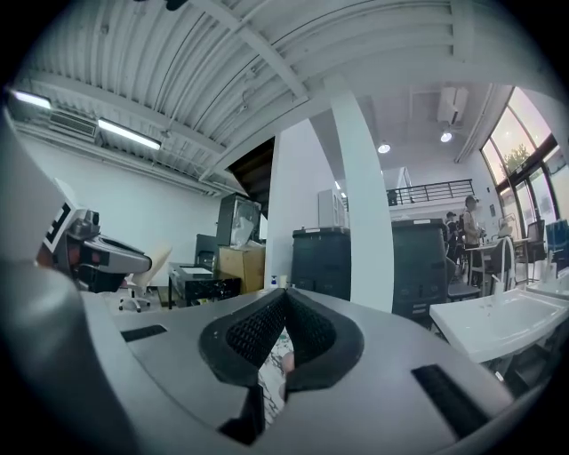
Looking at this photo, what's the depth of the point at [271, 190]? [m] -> 1.501 meters
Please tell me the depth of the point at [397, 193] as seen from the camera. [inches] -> 177.5 inches
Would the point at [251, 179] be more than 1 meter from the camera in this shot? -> yes
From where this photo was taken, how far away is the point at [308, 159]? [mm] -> 2307 millimeters
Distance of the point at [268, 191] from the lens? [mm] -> 2795 millimeters
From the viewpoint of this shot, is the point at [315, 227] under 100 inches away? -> yes
